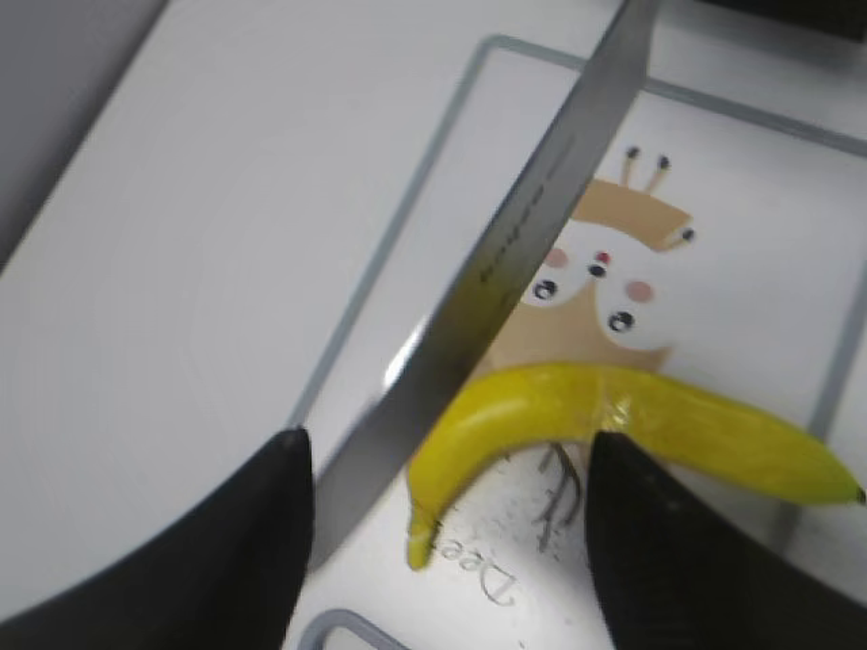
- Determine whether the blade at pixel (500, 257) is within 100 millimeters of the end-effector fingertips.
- no
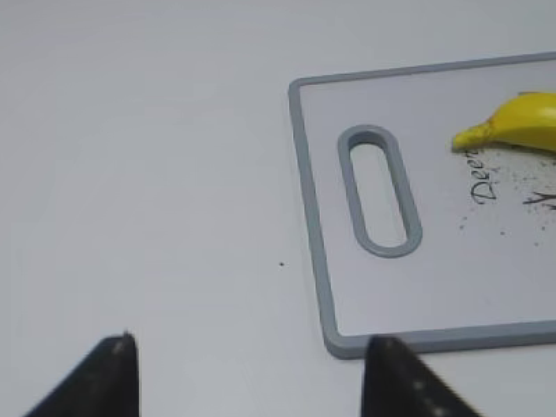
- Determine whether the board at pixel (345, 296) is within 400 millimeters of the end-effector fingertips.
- yes
